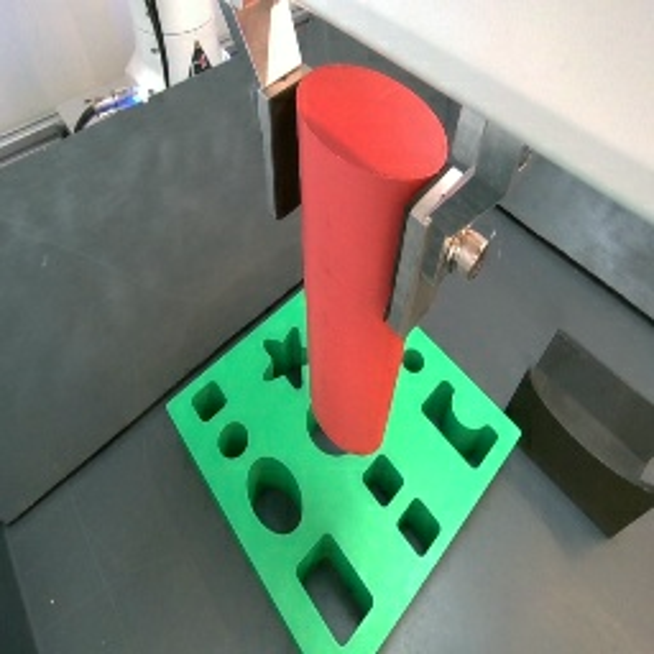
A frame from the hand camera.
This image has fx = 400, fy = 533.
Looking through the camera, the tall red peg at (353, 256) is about 139 millimeters away.
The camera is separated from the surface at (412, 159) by 121 millimeters.
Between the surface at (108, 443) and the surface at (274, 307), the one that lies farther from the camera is the surface at (274, 307).
